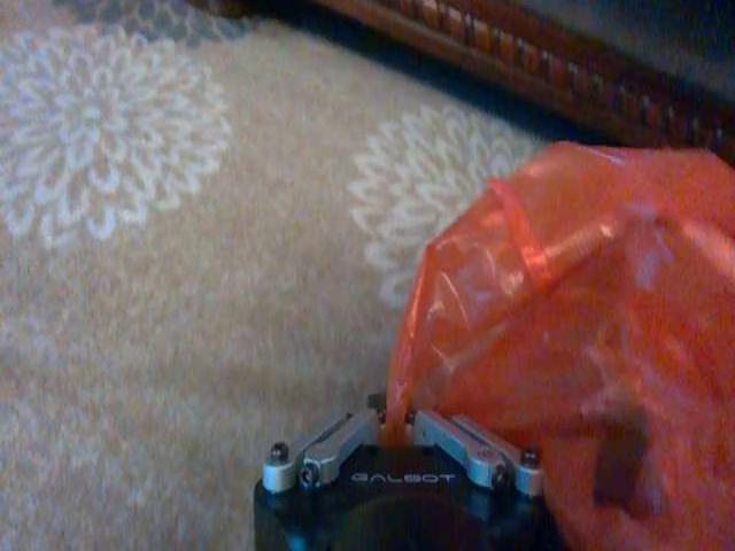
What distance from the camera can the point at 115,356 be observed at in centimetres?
33.2

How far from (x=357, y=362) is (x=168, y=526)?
19.2cm

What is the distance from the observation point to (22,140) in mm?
420

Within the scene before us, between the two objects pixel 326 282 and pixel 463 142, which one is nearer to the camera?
pixel 326 282

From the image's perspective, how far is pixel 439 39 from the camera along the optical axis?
0.570m

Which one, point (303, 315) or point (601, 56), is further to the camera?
point (601, 56)

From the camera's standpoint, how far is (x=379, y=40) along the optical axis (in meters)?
0.731

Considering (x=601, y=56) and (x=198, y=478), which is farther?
(x=601, y=56)

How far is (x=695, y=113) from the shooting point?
55.8cm

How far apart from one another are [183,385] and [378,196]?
300 millimetres

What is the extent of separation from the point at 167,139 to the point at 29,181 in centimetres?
14.2

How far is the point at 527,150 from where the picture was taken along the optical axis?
67.1 centimetres

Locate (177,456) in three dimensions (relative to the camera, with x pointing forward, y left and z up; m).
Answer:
(0.305, 0.162, -0.109)

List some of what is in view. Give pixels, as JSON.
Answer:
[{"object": "garbage bag", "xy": [573, 346]}]

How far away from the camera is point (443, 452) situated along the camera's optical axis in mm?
146

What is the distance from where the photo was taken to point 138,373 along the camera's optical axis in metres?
0.329

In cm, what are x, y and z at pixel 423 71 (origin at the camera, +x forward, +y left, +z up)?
(71.5, -9.5, 29.9)

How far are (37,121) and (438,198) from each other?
0.506 m
